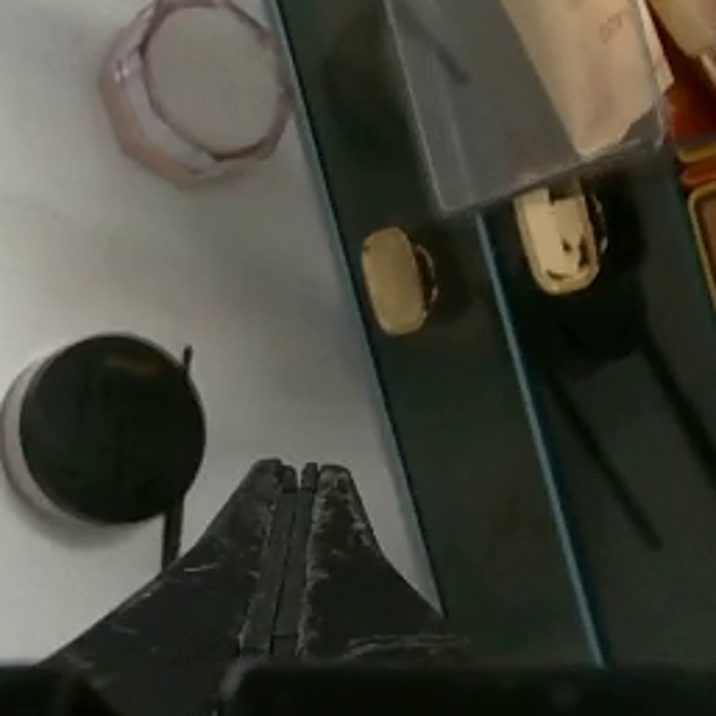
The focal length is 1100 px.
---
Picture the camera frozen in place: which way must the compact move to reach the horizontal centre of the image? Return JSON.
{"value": "right"}
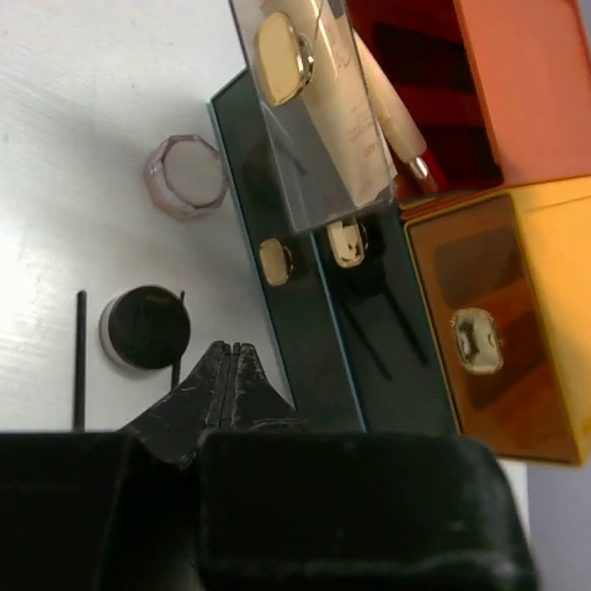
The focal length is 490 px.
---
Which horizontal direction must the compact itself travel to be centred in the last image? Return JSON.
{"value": "right"}
